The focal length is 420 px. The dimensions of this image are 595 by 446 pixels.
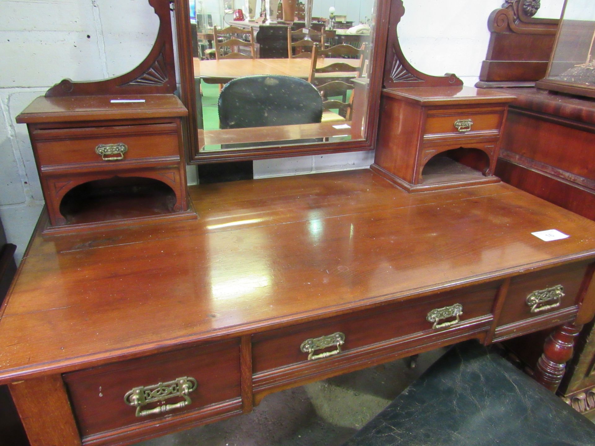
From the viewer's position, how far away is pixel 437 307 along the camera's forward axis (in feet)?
3.18

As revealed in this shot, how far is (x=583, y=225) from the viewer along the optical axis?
1150mm

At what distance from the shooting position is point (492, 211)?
122 centimetres

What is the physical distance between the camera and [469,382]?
1.12 metres

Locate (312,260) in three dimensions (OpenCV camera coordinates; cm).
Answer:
(3, 8, 94)

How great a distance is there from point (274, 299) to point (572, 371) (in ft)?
4.06

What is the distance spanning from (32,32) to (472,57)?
144 centimetres

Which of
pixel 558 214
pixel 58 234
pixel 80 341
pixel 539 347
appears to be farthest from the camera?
pixel 539 347

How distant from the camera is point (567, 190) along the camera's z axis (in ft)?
4.25

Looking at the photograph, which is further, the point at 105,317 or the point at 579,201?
the point at 579,201

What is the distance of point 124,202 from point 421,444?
965 millimetres

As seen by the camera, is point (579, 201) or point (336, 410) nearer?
point (579, 201)

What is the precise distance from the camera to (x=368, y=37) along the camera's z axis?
1.35 meters

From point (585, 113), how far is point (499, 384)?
81 cm

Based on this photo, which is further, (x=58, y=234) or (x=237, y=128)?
(x=237, y=128)

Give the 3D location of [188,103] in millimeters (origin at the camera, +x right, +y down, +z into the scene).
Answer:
(-315, -344, 1218)

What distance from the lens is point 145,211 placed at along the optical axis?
112 cm

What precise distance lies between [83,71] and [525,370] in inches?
69.7

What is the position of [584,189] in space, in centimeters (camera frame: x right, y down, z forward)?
(85, -10, 125)

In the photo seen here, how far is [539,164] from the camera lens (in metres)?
1.40

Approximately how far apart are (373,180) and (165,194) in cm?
68

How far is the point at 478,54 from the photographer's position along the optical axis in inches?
62.7

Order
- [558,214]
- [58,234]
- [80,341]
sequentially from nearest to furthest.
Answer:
[80,341] < [58,234] < [558,214]
